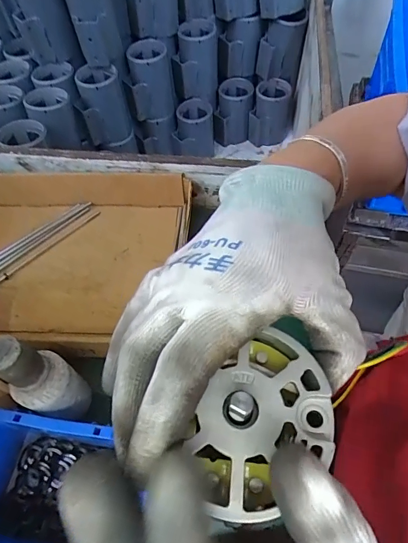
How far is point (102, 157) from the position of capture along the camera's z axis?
1.696ft

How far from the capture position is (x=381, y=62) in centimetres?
68.8

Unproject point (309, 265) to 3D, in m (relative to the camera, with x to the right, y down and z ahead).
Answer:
(0.050, -0.003, 0.179)

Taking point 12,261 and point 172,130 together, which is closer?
point 12,261

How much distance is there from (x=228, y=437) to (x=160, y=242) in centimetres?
38.3

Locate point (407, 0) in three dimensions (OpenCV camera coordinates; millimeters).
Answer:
(327, -435, 613)

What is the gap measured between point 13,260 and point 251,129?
63.4 cm

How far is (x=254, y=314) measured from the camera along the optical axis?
0.16 metres

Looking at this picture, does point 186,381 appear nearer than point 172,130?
Yes

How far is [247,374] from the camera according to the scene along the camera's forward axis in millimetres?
170

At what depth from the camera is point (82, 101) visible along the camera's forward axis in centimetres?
74.0

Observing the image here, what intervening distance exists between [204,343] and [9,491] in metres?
0.35

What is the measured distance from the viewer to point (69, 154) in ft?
1.72

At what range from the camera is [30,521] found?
360 millimetres

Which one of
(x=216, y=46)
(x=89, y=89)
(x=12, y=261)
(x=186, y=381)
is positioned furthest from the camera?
(x=216, y=46)

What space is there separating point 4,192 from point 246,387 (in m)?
0.50

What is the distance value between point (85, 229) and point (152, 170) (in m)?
0.13

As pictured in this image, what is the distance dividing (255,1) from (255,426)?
84.8cm

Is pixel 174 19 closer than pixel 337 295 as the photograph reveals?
No

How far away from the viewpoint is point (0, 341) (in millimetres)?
299

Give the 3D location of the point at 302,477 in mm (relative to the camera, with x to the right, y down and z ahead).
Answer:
(34, 70, 130)

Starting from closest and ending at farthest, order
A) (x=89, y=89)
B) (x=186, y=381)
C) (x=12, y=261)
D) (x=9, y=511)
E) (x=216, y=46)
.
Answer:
(x=186, y=381)
(x=9, y=511)
(x=12, y=261)
(x=89, y=89)
(x=216, y=46)

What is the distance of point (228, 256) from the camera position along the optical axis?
0.17 meters
